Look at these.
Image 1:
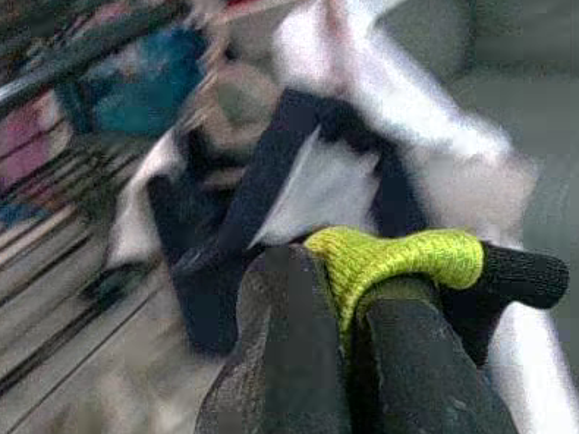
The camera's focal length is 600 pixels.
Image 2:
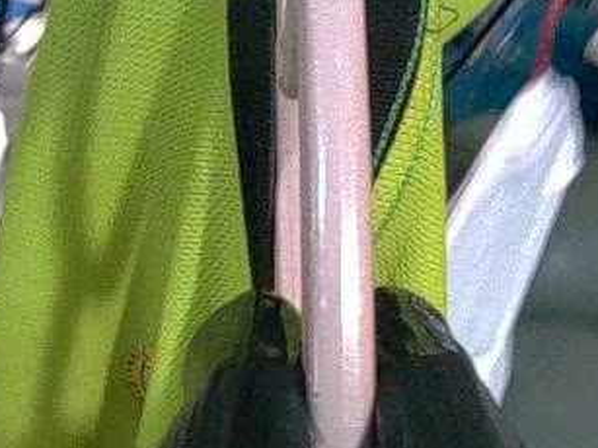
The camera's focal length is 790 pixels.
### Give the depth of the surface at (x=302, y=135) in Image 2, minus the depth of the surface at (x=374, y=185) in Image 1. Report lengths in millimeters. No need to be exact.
-417 mm

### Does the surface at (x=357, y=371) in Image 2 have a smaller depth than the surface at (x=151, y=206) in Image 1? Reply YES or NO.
YES

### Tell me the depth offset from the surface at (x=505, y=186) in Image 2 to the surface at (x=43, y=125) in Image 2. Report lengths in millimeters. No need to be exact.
Roughly -334 mm

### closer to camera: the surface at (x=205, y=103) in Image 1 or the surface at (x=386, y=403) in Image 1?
The surface at (x=386, y=403) in Image 1

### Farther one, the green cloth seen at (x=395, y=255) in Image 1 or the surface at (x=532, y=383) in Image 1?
The surface at (x=532, y=383) in Image 1

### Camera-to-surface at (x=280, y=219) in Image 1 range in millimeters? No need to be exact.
Roughly 485 mm

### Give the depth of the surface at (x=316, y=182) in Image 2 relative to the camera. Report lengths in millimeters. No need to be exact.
Roughly 74 mm

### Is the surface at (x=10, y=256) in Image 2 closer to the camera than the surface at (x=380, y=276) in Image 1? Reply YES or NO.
NO

